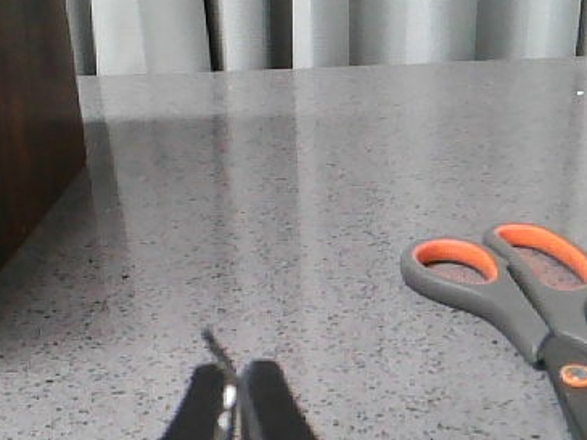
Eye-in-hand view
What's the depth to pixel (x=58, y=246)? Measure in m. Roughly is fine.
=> 0.39
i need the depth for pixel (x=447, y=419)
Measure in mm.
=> 260
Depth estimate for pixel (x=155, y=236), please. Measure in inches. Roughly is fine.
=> 16
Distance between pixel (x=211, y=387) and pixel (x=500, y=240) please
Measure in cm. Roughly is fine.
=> 27
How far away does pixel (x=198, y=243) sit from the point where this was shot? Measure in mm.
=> 389
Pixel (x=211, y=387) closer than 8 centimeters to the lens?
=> Nope.
